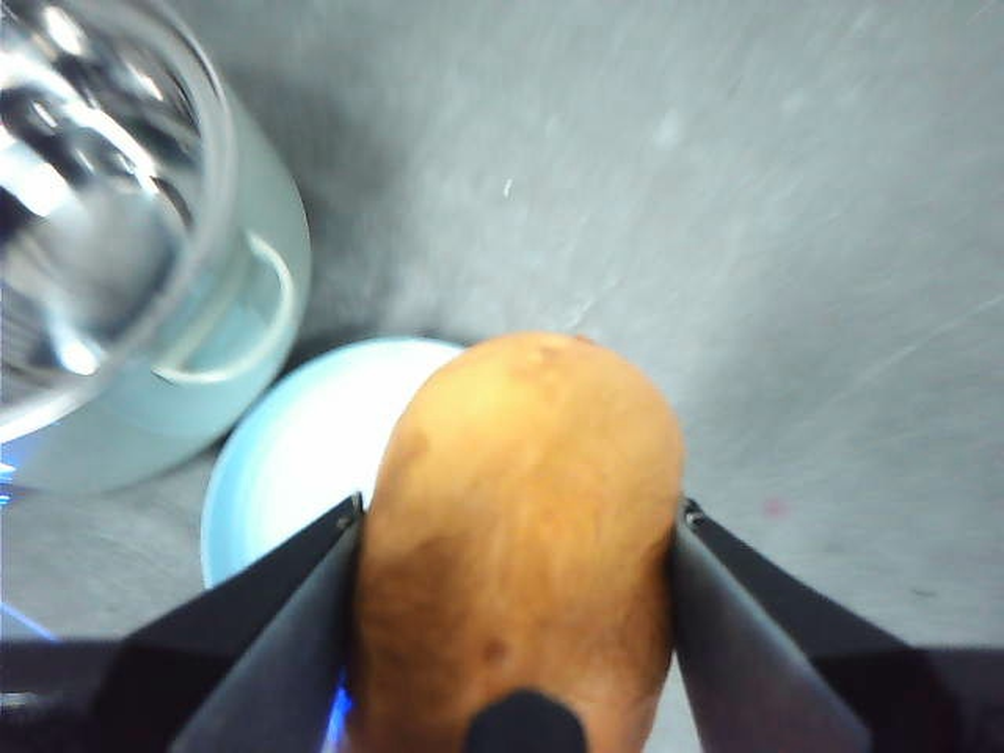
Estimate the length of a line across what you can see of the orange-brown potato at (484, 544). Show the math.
Real size ≈ 4.9 cm
Edge pixels: (360, 536), (667, 558)
Size in the image = √((667 − 360)² + (558 − 536)²) = 308 px
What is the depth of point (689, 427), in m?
0.407
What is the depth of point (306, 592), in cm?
9.6
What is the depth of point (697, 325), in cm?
42.1
